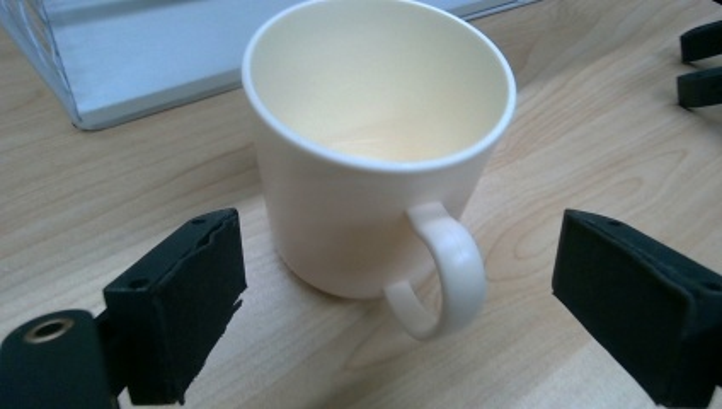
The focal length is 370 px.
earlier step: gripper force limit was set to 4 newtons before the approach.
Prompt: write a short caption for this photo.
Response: a robot gripper lined up around a plain mug on a wooden table.

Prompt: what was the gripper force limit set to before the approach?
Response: it was set to 4 newtons.

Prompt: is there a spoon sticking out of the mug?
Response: no, there's no spoon in it.

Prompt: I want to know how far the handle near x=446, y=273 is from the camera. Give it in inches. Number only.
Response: 3.4

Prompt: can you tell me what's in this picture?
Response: a pale, cream-colored mug sits on a light wood-grain surface between two black gripper fingers, with part of a wire-edged tray or rack behind it.

